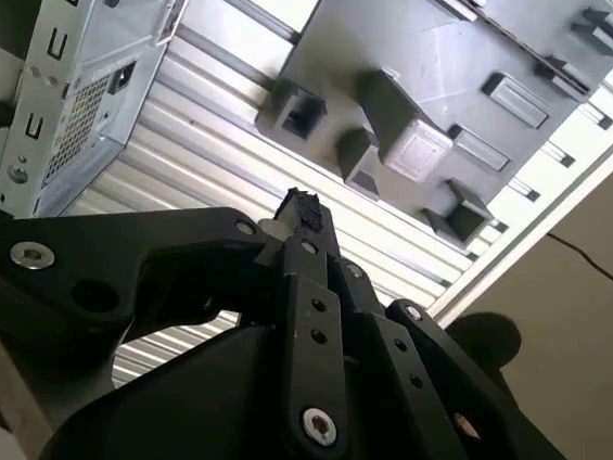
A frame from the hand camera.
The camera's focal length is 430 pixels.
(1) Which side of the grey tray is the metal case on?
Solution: Left.
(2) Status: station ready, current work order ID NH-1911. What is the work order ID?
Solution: The work order ID is NH-1911.
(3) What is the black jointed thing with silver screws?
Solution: It is a robot gripper.
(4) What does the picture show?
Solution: A black gripper is held over a ribbed metallic surface with a grey plastic tray and a metal case on it.
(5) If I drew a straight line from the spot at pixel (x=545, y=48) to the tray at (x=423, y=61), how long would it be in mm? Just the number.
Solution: 89
